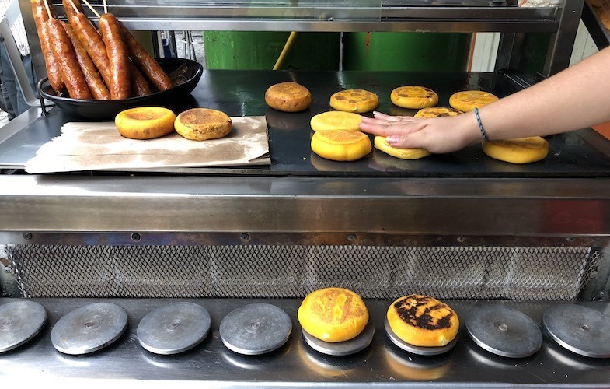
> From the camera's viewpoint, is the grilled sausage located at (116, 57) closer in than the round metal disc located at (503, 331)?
nope
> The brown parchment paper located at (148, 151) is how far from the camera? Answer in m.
0.957 metres
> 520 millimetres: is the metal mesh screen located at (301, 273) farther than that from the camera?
yep
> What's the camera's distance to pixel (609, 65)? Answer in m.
0.853 metres
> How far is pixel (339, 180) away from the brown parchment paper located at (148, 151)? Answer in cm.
27.8 centimetres
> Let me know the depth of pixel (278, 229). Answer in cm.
91.3 centimetres
